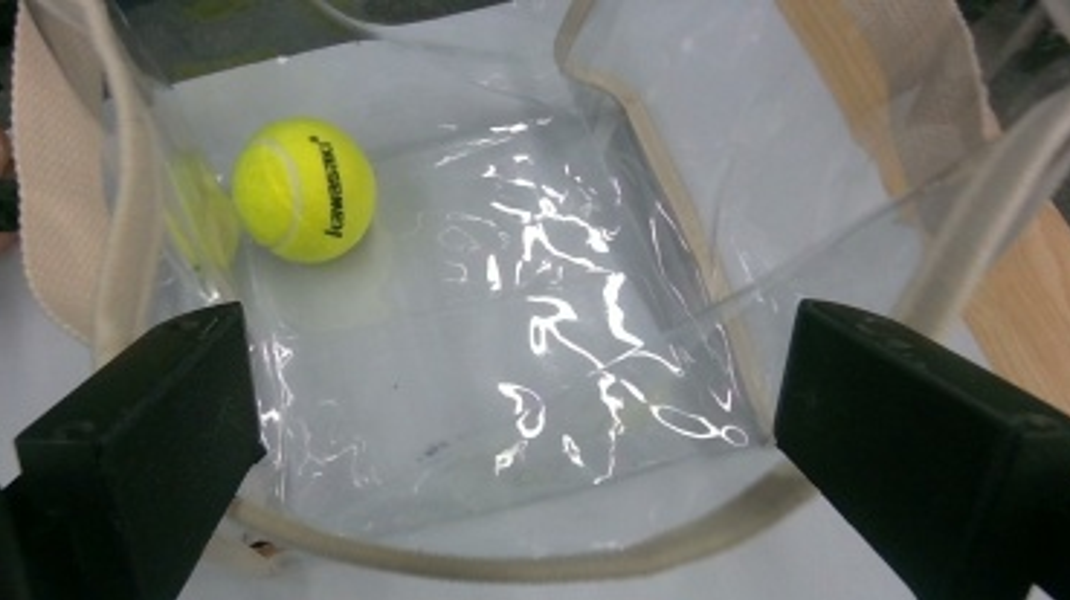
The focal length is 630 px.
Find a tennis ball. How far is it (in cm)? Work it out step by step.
Position in the image: (303, 175)
Endpoints: (233, 191), (375, 191)
Span in the image = 375 - 233 = 142 px
Physical span ≈ 6.4 cm
Depth = focal length * physical span / span in the image = 630 * 6.4 / 142 = 28.4 cm
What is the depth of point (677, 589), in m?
0.278
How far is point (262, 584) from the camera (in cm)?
28.4
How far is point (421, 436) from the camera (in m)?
0.301
